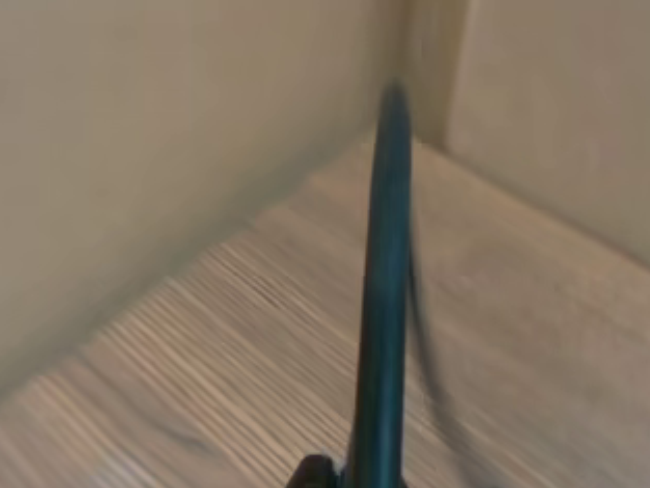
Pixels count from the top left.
Question: depth of the surface at (210,21)
Use inches. Just the number.
Answer: 14.5

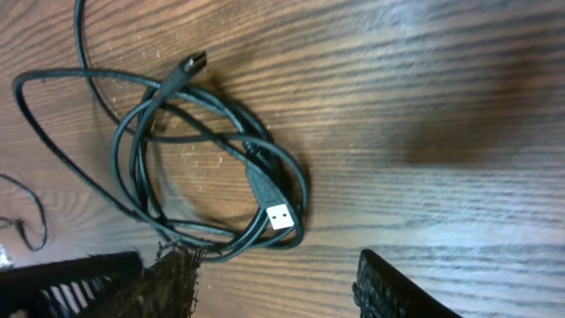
Question: depth of the surface at (90,292)
Use inches. Just the number.
Answer: 7.0

